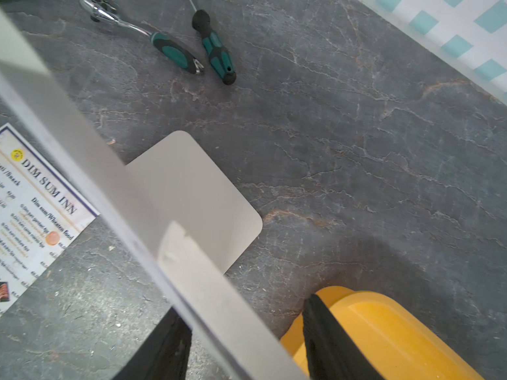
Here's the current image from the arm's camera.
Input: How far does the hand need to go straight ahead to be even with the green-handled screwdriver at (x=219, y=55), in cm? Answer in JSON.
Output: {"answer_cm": 23.2}
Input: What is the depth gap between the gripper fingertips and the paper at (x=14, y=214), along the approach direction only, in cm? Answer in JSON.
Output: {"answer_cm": 13.8}
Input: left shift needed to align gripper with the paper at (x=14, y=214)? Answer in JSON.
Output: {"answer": true}
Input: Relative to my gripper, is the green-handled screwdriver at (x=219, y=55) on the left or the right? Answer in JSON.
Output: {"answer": "left"}
